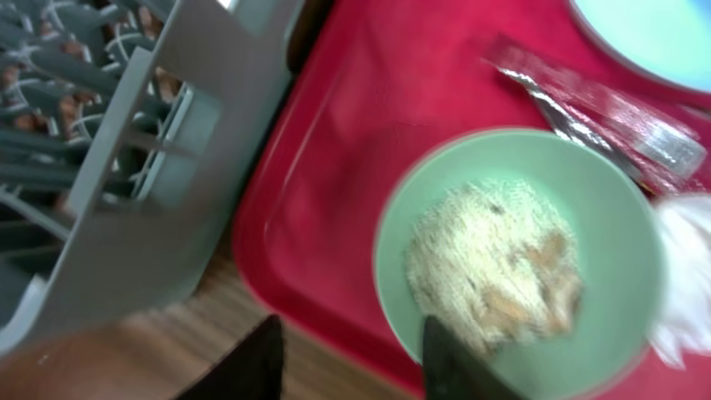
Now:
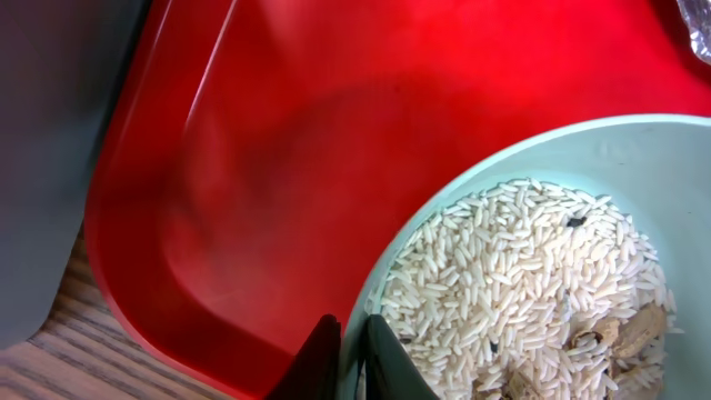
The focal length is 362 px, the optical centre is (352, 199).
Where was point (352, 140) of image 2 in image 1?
[378, 187]
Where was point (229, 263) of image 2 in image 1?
[305, 257]
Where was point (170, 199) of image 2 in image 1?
[274, 219]
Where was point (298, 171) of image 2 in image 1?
[347, 204]
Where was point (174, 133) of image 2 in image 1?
[280, 182]
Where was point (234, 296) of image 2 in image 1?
[307, 277]
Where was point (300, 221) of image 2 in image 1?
[347, 233]
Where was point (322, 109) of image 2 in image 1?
[362, 170]
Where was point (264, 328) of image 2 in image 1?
[323, 298]
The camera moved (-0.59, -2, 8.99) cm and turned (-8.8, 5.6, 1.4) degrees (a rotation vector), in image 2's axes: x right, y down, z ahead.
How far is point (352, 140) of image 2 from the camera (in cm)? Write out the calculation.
In image 1: (378, 187)
Lens distortion: small
Corrected for the turn = (378, 187) rotated by (8.8, -5.6, -1.4) degrees = (342, 130)
Parallax in x = 342 - 352 = -10 px
Pixels from centre = 342 - 352 = -10 px
Depth = (focal length * move right - pixels from centre * move ahead) / parallax = (362 * (-0.59) - (-10) * 8.99) / (-10) = (-213.58 - (-89.9)) / (-10) = -123.68 / (-10) = 12.4 cm
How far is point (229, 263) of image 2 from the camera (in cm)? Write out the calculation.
In image 1: (305, 257)
Lens distortion: small
Corrected for the turn = (305, 257) rotated by (8.8, -5.6, -1.4) degrees = (270, 203)
Parallax in y = 203 - 263 = -60 px
Pixels from centre = 203 - 199 = 4 px
Depth = (focal length * move down - pixels from centre * move ahead) / parallax = (362 * (-2) - 4 * 8.99) / (-60) = (-724 - 35.96) / (-60) = -759.96 / (-60) = 12.7 cm
